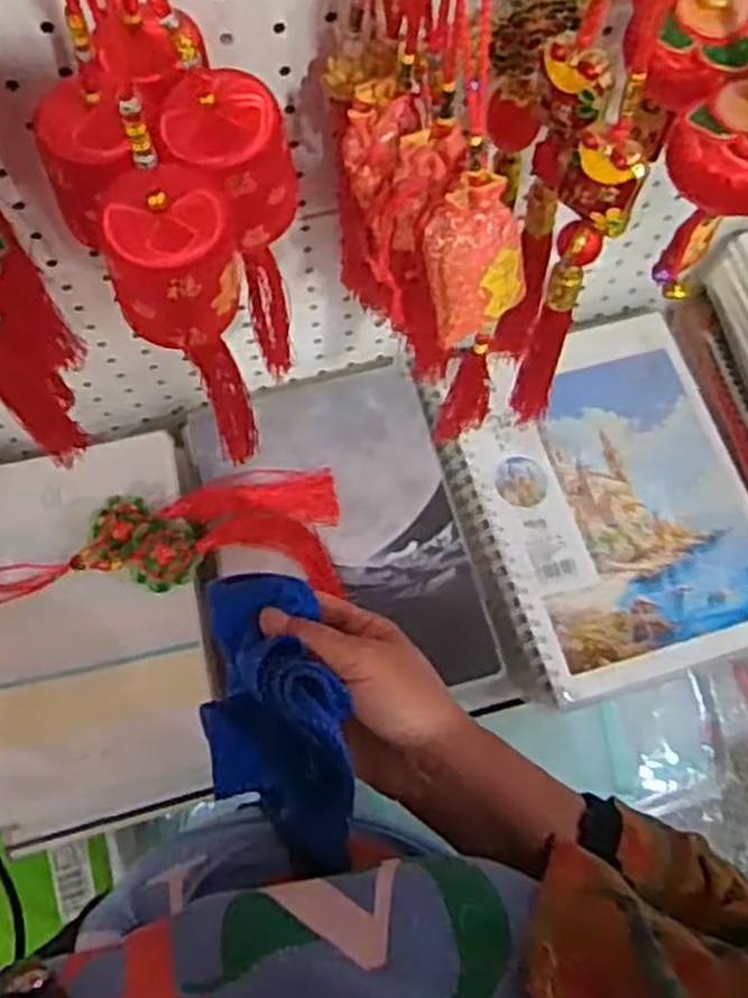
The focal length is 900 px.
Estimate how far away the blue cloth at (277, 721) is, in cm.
45.8
